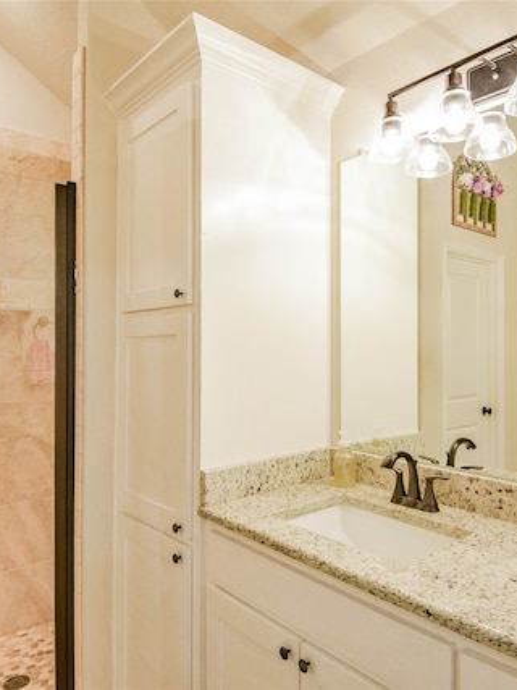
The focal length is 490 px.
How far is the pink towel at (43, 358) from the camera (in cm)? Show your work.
Edge pixels: (41, 337), (41, 384)
Physical size ≈ 23.3 cm
Size in pixels = 384 - 337 = 47 px
Depth = focal length · physical size / size in pixels = 490 · 23.3 / 47 = 242.9 cm
